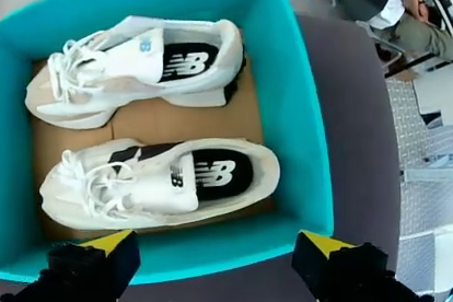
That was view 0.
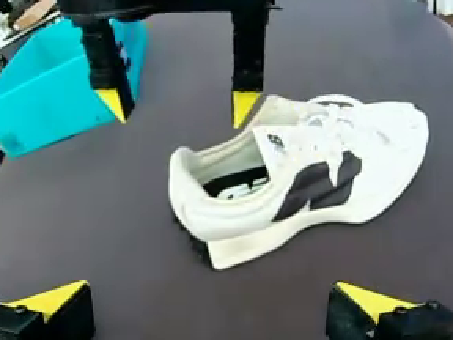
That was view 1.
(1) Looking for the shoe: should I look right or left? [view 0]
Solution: left
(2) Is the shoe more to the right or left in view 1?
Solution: right
